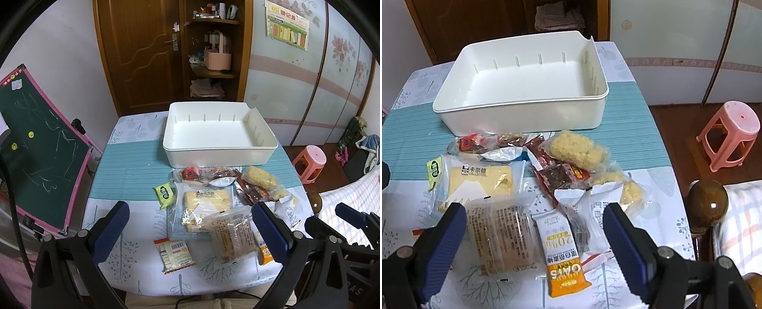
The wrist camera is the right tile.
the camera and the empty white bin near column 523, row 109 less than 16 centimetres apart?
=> no
